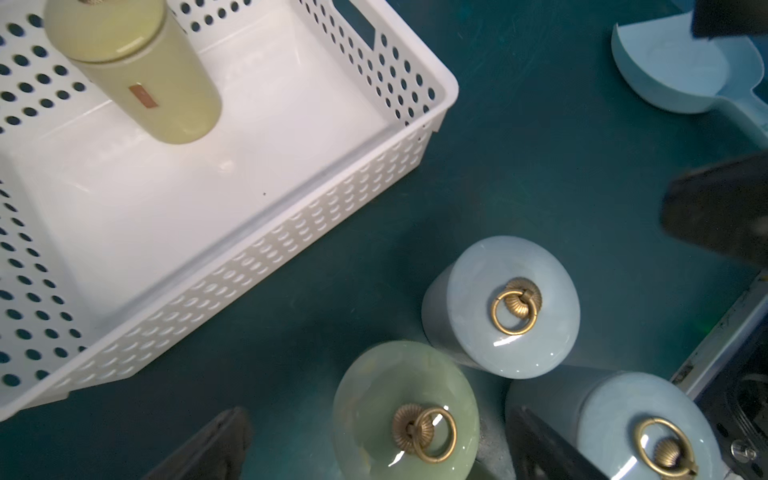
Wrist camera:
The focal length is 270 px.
sideways + vertical offset from gripper axis to the white perforated basket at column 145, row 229
(Unit: centimeters) Answer: 20.5 cm left and 0.5 cm up.
